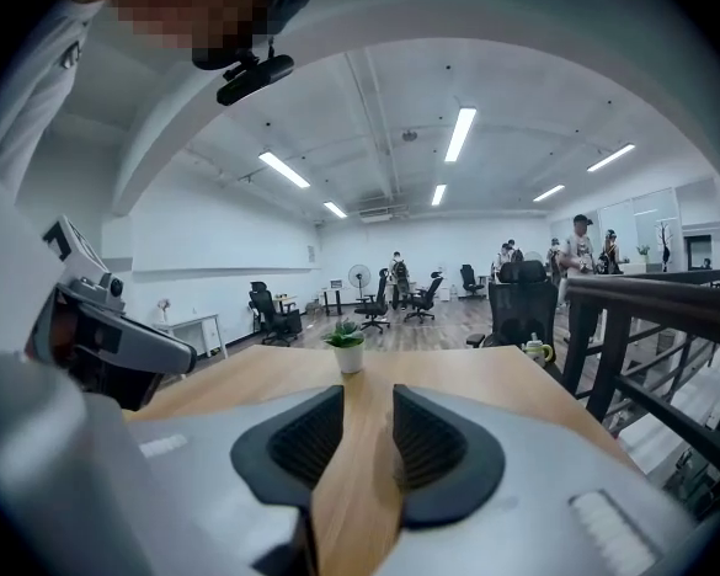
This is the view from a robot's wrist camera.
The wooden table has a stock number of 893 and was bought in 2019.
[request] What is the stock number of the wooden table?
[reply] 893
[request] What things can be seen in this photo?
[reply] A gripper, a wooden table, a potted plant, office chairs, a fan, a dark railing, ceiling lights and several people are in view.
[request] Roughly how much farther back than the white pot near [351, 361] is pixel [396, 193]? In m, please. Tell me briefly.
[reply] It's 4.52 metres deeper.
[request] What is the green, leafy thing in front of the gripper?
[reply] A potted plant
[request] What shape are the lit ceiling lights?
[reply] They are long, thin rectangles.
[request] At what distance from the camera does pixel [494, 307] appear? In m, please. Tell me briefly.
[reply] 1.19 metres from the camera.
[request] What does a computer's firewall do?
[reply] It monitors network traffic and blocks connections that aren't allowed.
